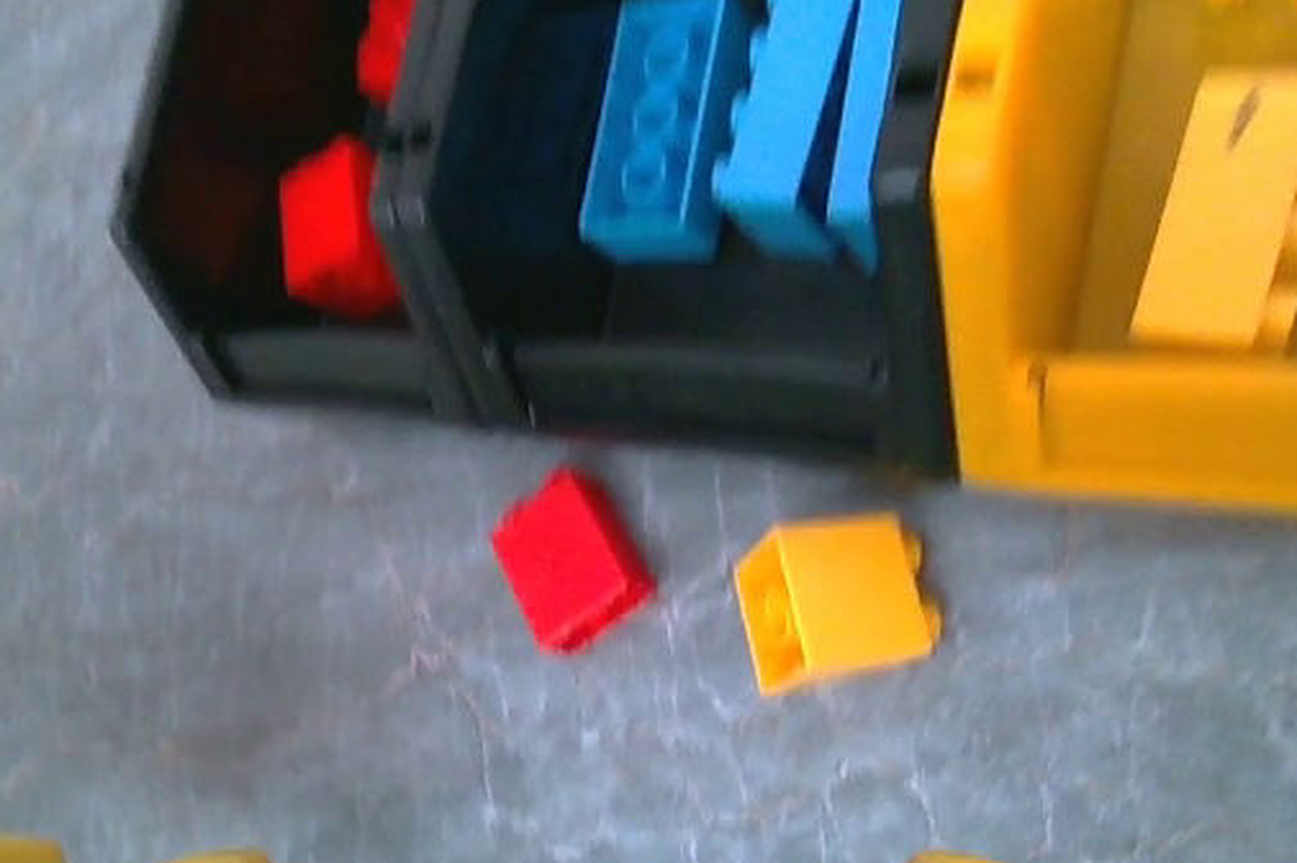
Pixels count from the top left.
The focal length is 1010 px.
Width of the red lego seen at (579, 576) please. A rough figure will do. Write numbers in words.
Thirty-four millimetres
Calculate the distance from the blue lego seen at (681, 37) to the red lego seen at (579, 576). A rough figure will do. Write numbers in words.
One hundred forty-two millimetres
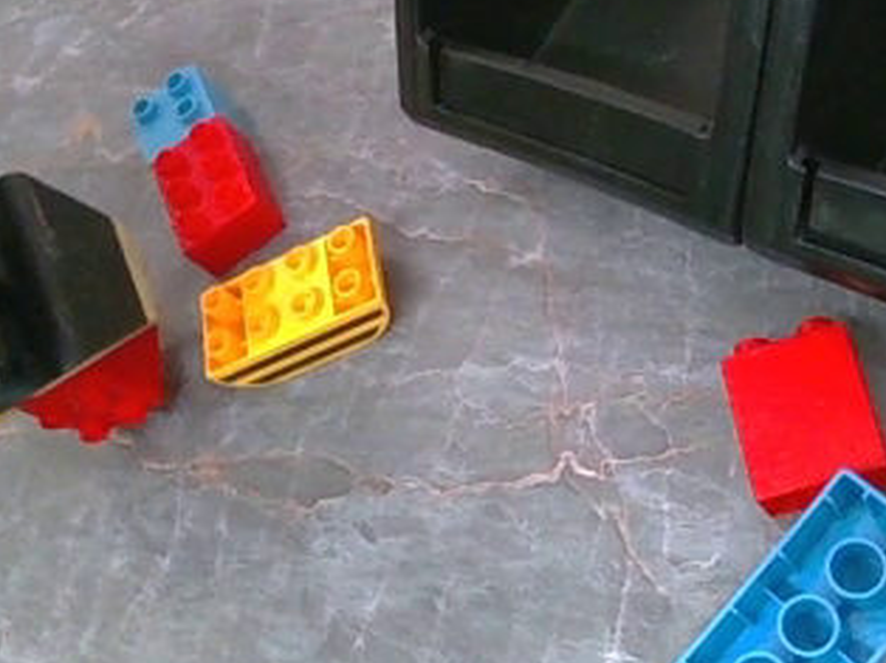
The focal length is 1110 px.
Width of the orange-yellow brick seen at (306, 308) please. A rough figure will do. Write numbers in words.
Thirty-six millimetres
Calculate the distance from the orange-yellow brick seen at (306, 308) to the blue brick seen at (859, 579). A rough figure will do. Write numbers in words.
One hundred seventy-seven millimetres
